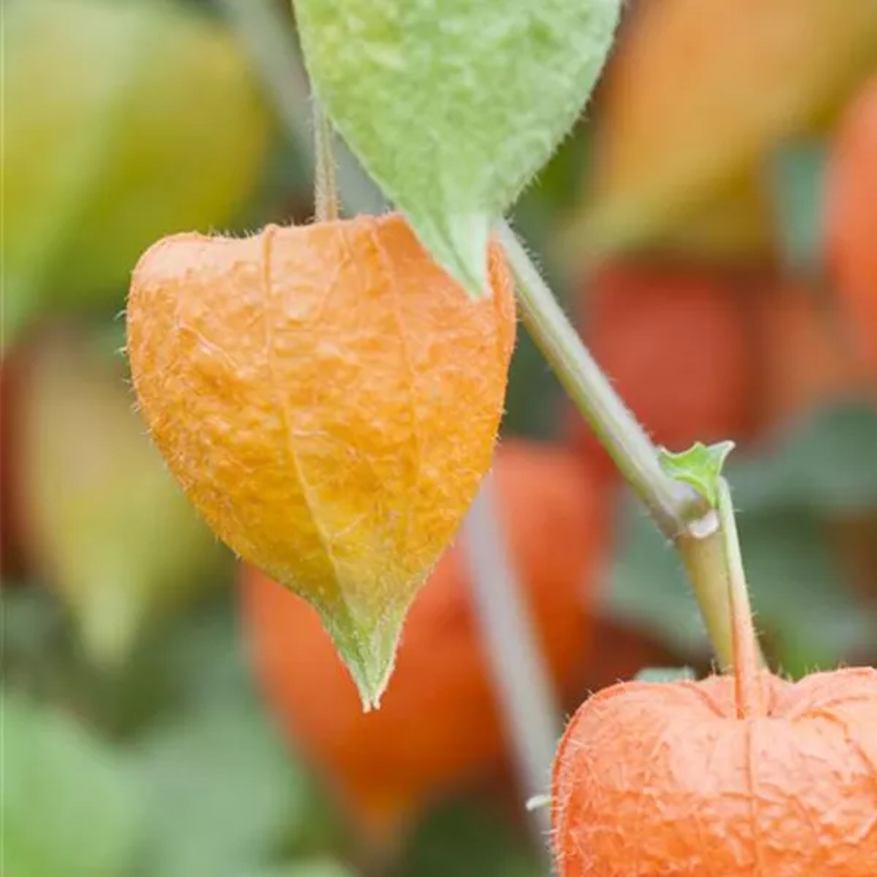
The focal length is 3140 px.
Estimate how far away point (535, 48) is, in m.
0.327
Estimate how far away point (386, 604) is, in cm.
34.2
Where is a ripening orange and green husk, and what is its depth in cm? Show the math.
Location: (325, 407)
Endpoints: (250, 240), (386, 683)
Size in the image = √((386 - 250)² + (683 - 240)²) = 463 px
Physical size ≈ 4.9 cm
Depth = focal length × physical size / size in the image = 3140 × 4.9 / 463 = 33.2 cm
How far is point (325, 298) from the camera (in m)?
0.328
